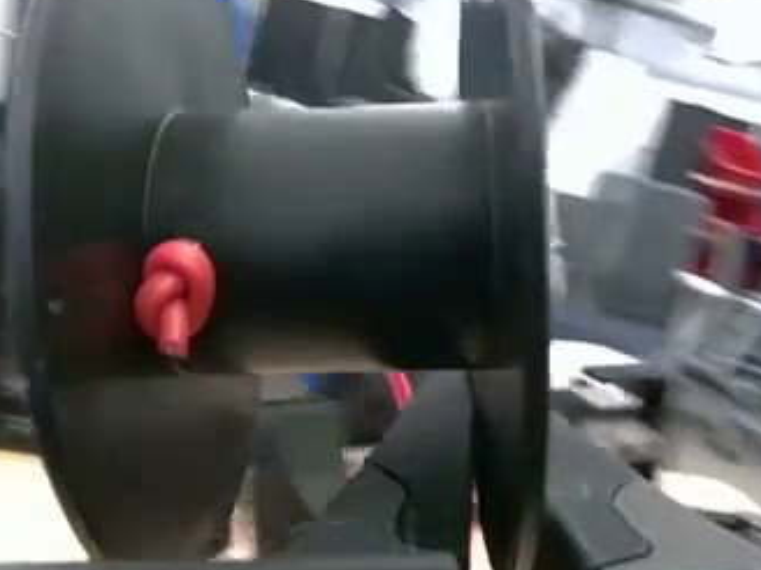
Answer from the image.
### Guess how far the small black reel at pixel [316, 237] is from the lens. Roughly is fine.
Depth: 92 mm.

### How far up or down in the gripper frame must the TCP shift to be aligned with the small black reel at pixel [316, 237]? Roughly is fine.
Approximately 28 mm up.

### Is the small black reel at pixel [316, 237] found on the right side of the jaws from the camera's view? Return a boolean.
false

